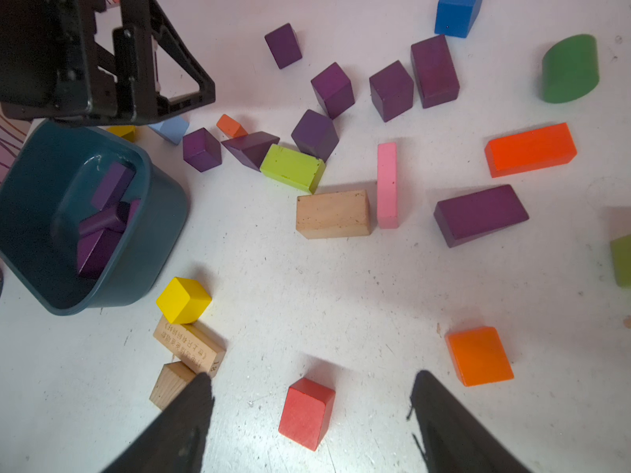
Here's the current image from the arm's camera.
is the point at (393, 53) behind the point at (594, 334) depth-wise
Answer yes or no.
yes
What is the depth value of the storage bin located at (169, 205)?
around 0.273 metres
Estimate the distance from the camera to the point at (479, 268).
around 0.205 metres
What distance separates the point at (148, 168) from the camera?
around 0.250 metres
